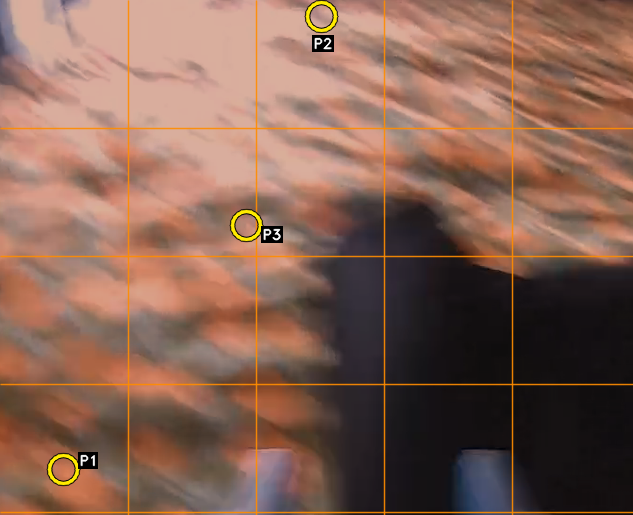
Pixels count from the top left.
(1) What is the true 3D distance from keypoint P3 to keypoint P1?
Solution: ~288 millimeters
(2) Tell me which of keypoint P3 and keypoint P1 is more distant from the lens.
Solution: keypoint P3
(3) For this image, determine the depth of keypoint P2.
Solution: ~1197 millimeters
